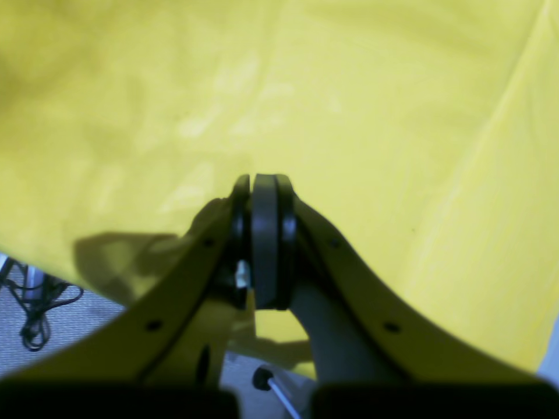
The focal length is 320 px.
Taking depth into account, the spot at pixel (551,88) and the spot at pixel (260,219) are 32.5 cm apart.
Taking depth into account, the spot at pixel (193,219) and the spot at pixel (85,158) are 5.0 cm apart.
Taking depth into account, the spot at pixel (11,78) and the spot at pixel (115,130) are 3.7 cm apart.
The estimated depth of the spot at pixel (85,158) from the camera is 12.3 cm.
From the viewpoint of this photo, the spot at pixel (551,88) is 28.1 cm away.
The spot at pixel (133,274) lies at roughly 13.7 cm from the camera.
